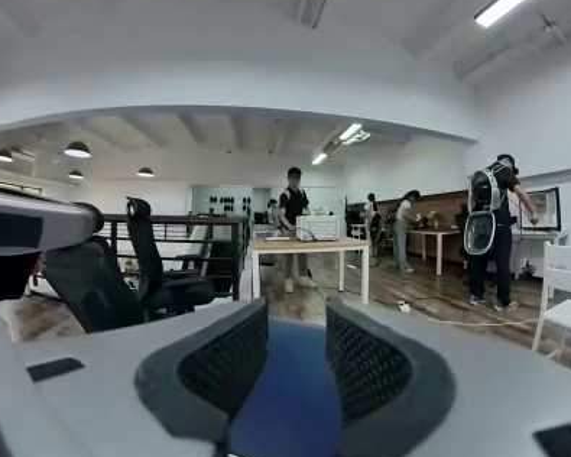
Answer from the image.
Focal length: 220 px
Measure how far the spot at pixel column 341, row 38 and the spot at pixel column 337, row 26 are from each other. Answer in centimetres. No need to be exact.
19 centimetres
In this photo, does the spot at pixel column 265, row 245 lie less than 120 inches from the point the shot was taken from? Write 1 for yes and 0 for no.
1
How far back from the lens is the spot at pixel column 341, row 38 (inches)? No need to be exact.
76 inches
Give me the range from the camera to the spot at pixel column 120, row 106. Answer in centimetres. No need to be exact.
168 centimetres
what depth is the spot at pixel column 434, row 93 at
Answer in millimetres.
2162 millimetres
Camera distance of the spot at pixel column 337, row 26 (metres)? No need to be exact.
1.89 metres
